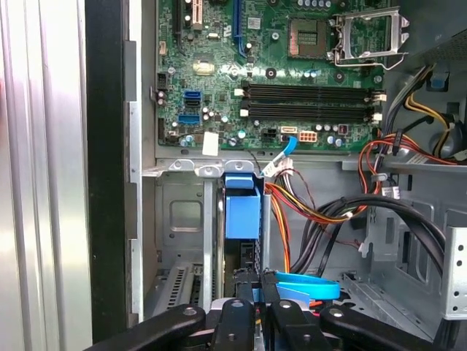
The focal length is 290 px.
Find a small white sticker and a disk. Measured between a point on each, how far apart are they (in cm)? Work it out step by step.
Small white sticker: at (211, 143), depth ≈ 26.1 cm
Disk: at (242, 208), depth ≈ 17.8 cm
Offset in the image plane ≈ 5.6 cm
Depth offset = 26.1 - 17.8 = 8.3 cm
Straight-line distance = √(offset in the image plane² + depth offset²) = √(5.6² + 8.3²) = 10.0 cm
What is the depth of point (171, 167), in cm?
17.3
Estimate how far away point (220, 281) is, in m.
0.187
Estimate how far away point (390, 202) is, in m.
0.258
